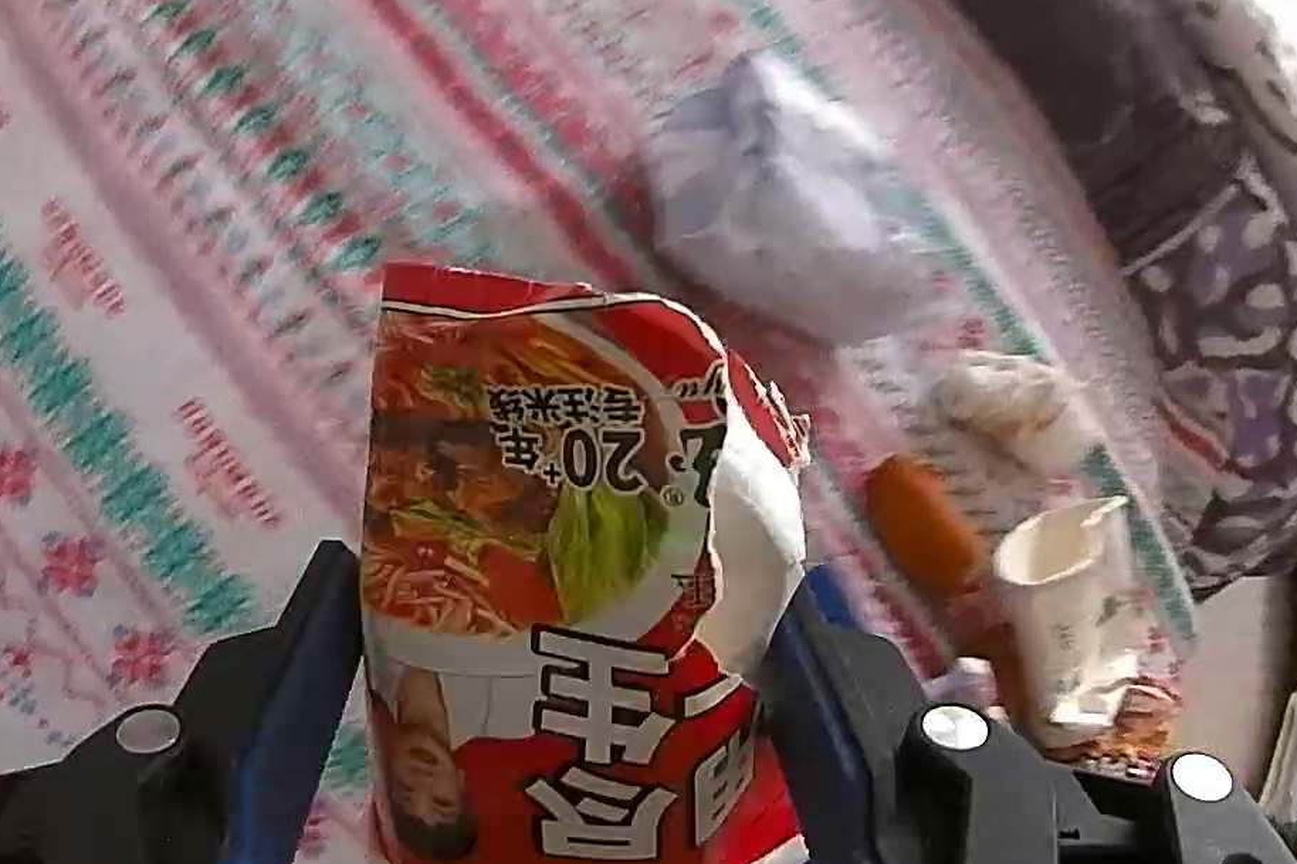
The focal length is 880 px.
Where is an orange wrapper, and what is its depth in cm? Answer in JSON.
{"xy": [918, 522], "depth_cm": 29.1}
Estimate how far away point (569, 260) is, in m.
0.284
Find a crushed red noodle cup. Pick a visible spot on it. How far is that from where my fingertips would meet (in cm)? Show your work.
Where the fingertips would meet: at (550, 575), depth ≈ 13.1 cm
Crushed red noodle cup: at (571, 615), depth ≈ 9.1 cm
Ahead = object depth − fingertip depth = 9.1 − 13.1 = -4.0 cm
Right of the fingertips ≈ 0.2 cm
Down from the fingertips ≈ -0.6 cm
Distance = √(ahead² + right² + down²) = √((-4.0)² + 0.2² + (-0.6)²) = 4.0 cm
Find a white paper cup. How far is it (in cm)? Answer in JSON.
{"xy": [1067, 586], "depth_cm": 25.6}
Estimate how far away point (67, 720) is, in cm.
17.6
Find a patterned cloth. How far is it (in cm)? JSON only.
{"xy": [3, 203], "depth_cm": 21.0}
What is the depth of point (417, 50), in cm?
28.9
